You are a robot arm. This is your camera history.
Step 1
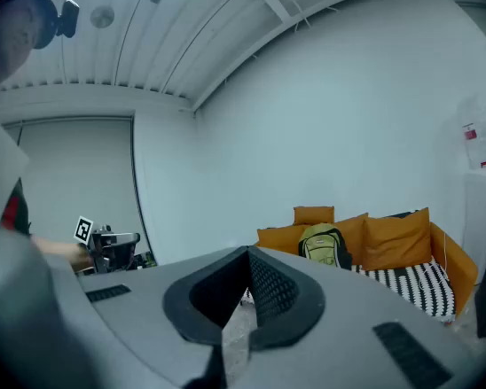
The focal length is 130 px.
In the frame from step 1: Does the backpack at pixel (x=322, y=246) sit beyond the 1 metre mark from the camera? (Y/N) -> N
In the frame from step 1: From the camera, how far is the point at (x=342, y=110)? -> About 0.8 metres
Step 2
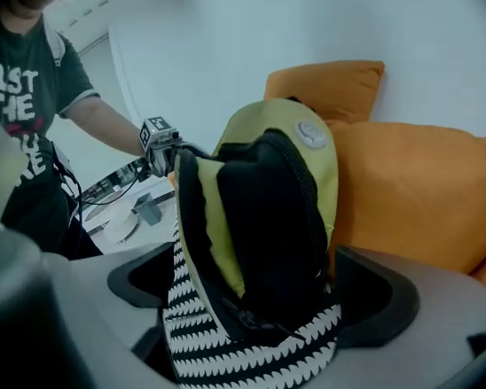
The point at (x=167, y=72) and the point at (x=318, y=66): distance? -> About 1.4 metres
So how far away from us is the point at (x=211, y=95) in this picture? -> About 1.0 metres
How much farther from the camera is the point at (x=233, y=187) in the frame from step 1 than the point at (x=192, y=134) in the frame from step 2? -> 0.5 metres
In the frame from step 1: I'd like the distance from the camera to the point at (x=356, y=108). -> About 0.7 metres
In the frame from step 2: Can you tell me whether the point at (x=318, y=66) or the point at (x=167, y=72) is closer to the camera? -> The point at (x=318, y=66)
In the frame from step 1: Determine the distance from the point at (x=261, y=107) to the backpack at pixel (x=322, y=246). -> About 1.4 metres
